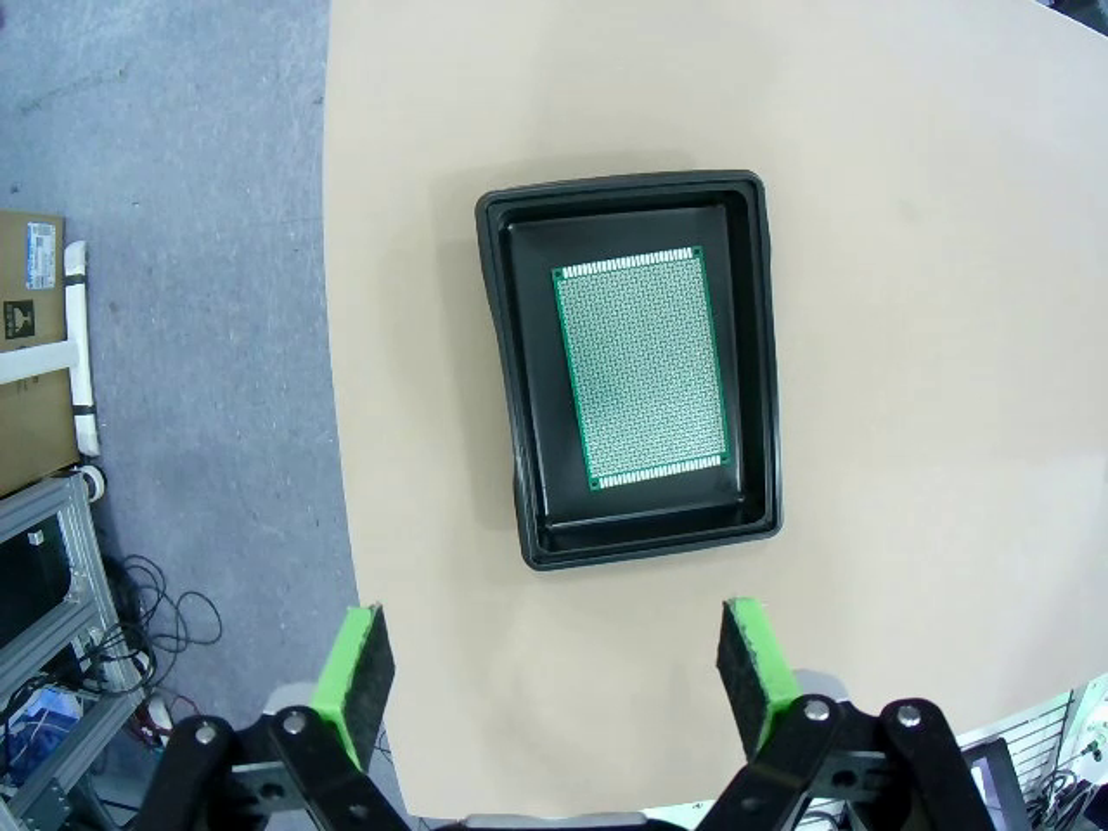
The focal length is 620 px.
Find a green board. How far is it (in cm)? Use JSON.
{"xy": [632, 312], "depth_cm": 31.9}
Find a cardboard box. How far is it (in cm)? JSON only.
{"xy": [37, 405], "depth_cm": 102.6}
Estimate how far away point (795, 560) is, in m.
0.357
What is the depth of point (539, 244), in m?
0.309
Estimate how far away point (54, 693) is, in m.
1.251
